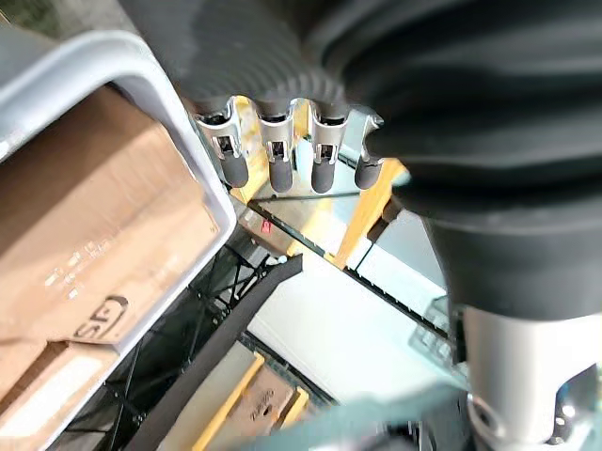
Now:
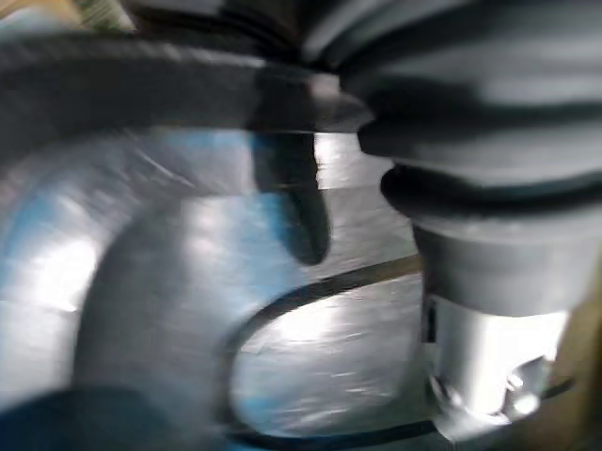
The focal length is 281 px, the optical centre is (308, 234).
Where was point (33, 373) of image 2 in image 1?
out of view
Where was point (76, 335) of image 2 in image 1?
out of view
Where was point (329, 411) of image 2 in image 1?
out of view
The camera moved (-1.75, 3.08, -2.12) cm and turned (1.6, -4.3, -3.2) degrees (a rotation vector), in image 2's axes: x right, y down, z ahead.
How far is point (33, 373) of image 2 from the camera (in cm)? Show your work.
In image 1: out of view, so can't triangulate
Depth by eye: about 13.3 cm
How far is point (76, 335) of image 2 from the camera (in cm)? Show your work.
In image 1: out of view, so can't triangulate
Depth by eye: about 14.8 cm
